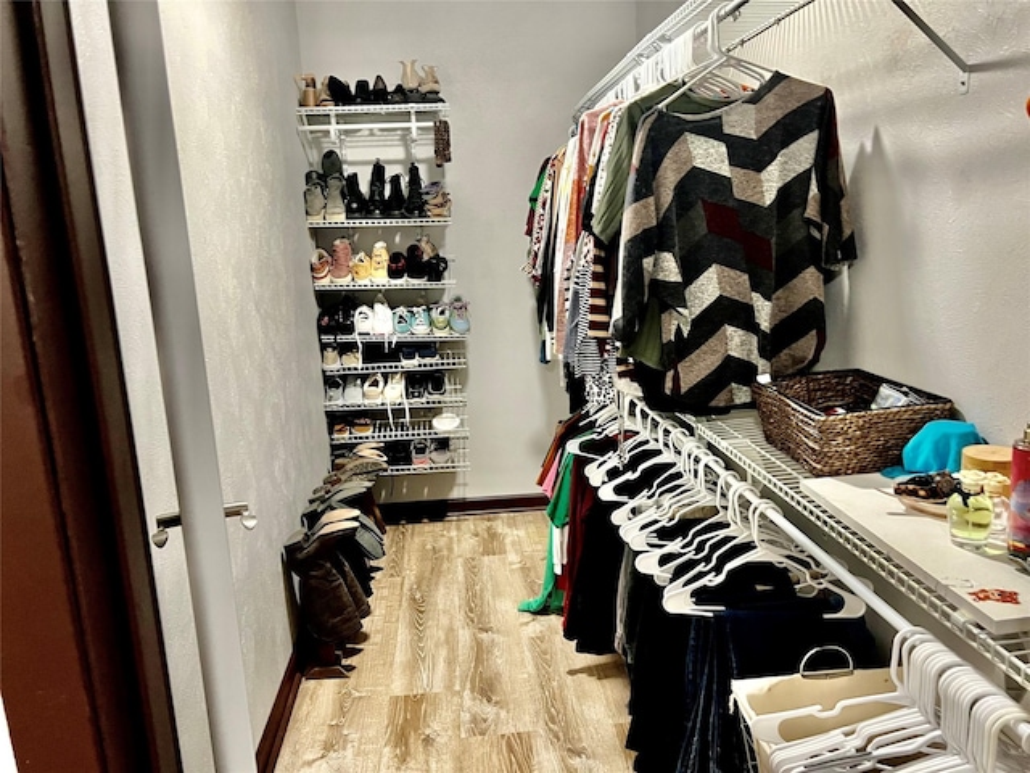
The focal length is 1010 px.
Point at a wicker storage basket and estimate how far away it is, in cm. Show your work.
Position in the image: (845, 429)
Edge pixels: (758, 414), (948, 417)
Size in pixels = sqrt((948 - 758)^2 + (417 - 414)^2) = 190 px
Physical size ≈ 35.7 cm
Distance = focal length * physical size / size in pixels = 1010 * 35.7 / 190 = 189.8 cm
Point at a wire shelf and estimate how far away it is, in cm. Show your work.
Position in the image: (404, 366)
Edge pixels: (322, 371), (467, 361)
Size in pixels = sqrt((467 - 322)^2 + (371 - 361)^2) = 145 px
Physical size ≈ 62.8 cm
Distance = focal length * physical size / size in pixels = 1010 * 62.8 / 145 = 437.4 cm
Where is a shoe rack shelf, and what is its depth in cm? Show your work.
Position in the image: (451, 356)
Edge pixels: (364, 105), (416, 472)
Size in pixels = sqrt((416 - 364)^2 + (472 - 105)^2) = 371 px
Physical size ≈ 157.7 cm
Distance = focal length * physical size / size in pixels = 1010 * 157.7 / 371 = 429.3 cm
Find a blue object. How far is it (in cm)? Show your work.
Position in the image: (935, 448)
Edge pixels: (882, 474), (976, 429)
Size in pixels = sqrt((976 - 882)^2 + (474 - 429)^2) = 104 px
Physical size ≈ 18.7 cm
Distance = focal length * physical size / size in pixels = 1010 * 18.7 / 104 = 181.6 cm
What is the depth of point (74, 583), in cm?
152.1
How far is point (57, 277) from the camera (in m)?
1.495
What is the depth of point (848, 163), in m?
2.219
